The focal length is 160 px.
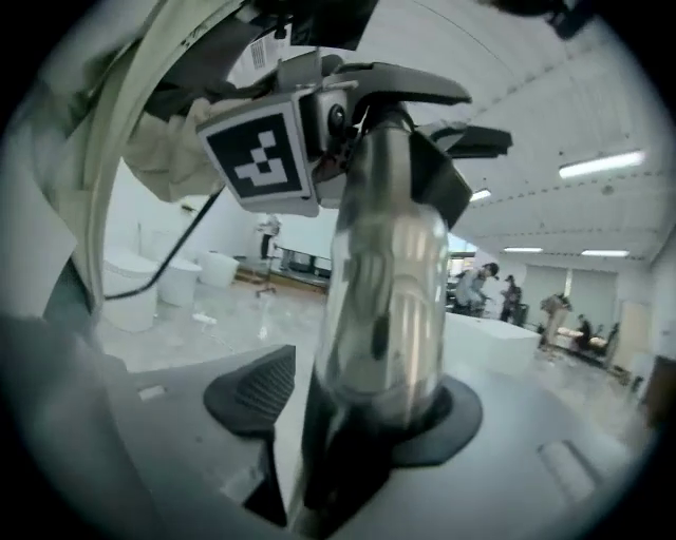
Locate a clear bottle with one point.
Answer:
[380, 284]

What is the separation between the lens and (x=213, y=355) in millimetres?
789
